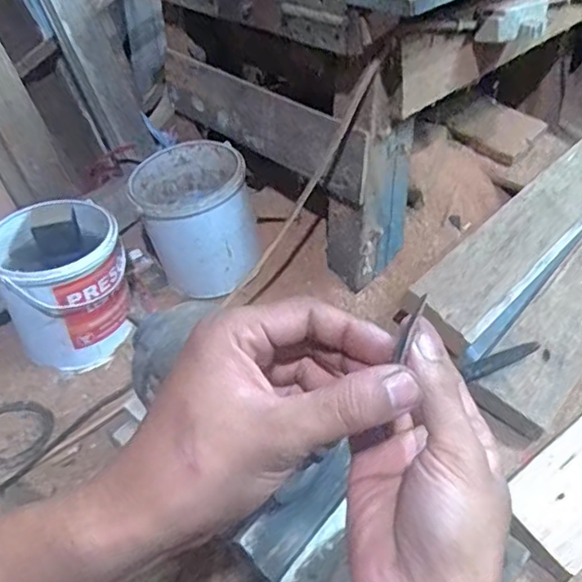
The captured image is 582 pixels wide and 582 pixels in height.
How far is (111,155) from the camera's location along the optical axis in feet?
3.571

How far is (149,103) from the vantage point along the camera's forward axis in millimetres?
1350

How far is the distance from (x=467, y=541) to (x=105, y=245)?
0.702 m

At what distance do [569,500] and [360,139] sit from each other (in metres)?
0.514

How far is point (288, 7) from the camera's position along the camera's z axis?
74.8 centimetres

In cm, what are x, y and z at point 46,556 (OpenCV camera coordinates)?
(-9.4, 10.2, 24.2)

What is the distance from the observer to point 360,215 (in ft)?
2.879

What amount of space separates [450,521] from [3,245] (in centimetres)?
83.1

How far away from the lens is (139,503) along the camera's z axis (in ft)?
0.777

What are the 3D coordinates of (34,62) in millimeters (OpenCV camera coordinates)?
(-479, -428, 1128)

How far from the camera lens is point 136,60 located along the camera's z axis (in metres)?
1.331

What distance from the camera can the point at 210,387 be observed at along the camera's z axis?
247mm

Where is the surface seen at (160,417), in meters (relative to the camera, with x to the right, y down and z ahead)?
(-0.053, 0.051, 0.249)

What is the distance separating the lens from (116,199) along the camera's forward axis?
109.8cm

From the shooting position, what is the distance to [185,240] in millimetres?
939

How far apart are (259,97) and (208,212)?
0.669 ft

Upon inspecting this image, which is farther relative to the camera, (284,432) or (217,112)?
(217,112)

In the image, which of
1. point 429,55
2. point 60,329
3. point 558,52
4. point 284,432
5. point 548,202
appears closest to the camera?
point 284,432

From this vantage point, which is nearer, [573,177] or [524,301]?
[524,301]

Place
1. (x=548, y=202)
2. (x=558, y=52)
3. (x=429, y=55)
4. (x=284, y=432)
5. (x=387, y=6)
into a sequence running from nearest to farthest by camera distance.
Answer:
(x=284, y=432) → (x=387, y=6) → (x=429, y=55) → (x=548, y=202) → (x=558, y=52)

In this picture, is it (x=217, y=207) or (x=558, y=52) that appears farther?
(x=558, y=52)

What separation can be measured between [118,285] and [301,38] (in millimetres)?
433

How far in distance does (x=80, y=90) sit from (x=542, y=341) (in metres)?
0.916
